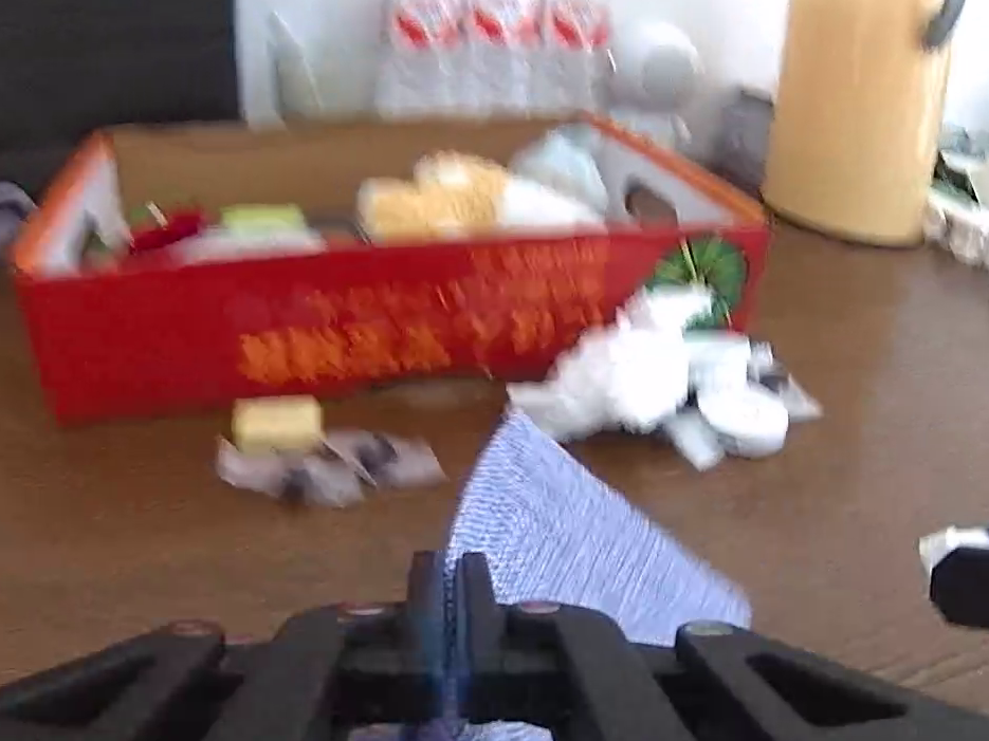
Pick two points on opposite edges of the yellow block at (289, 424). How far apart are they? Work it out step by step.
Actual span ≈ 3.5 cm
Edge pixels: (231, 428), (323, 422)
Span in pixels = √((323 - 231)² + (428 - 422)²) = 92 px
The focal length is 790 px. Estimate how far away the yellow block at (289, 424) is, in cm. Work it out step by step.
Depth = focal length × actual span / span in pixels = 790 × 3.5 / 92 = 30.1 cm
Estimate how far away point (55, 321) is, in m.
0.280
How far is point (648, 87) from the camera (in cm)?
61.1
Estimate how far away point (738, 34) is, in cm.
67.3
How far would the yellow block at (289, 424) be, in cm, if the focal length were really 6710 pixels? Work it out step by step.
Depth = focal length × actual span / span in pixels = 6710 × 3.5 / 92 = 255.3 cm
